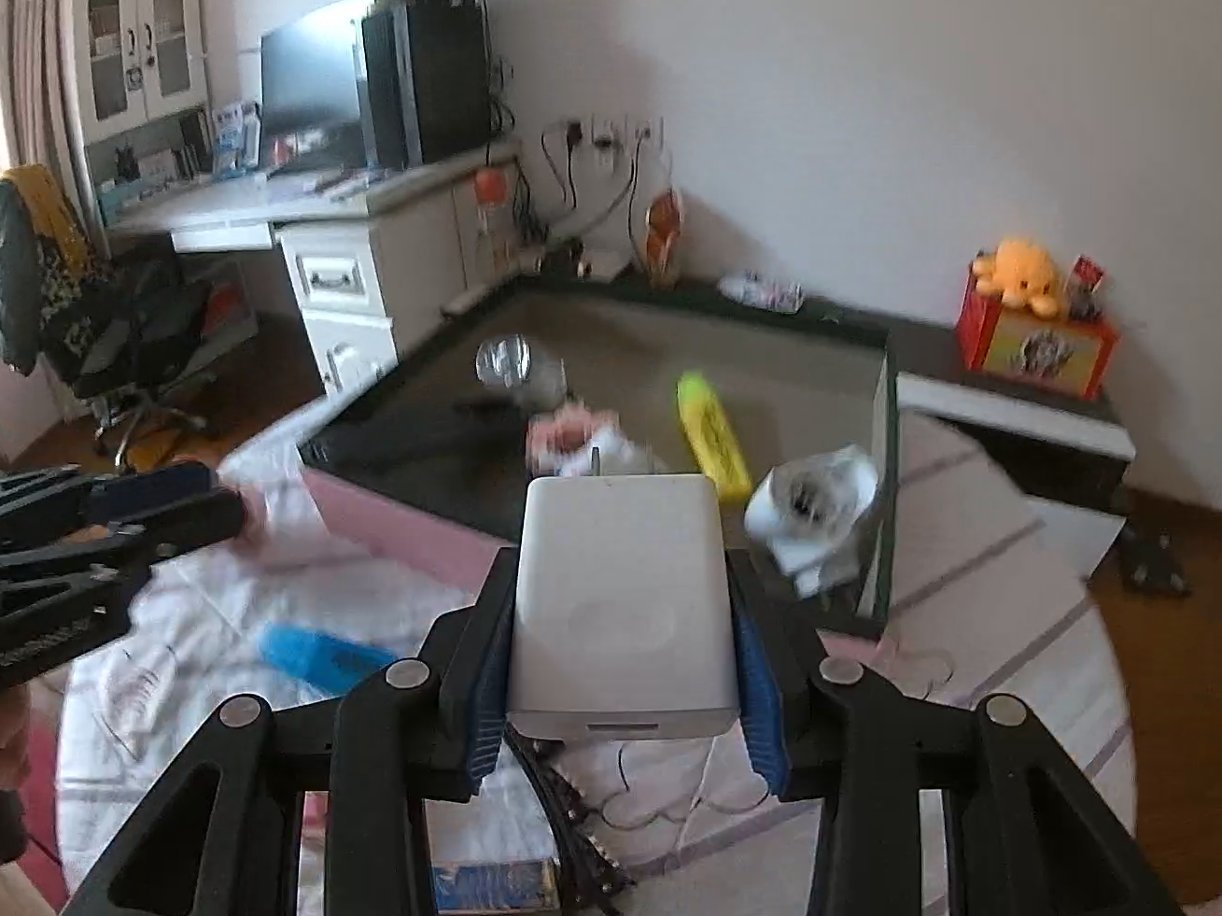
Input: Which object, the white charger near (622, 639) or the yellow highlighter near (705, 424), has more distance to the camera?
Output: the yellow highlighter
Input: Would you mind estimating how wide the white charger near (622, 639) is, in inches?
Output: 1.4 inches
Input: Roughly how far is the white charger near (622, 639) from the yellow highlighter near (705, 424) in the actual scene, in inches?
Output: 9.6 inches
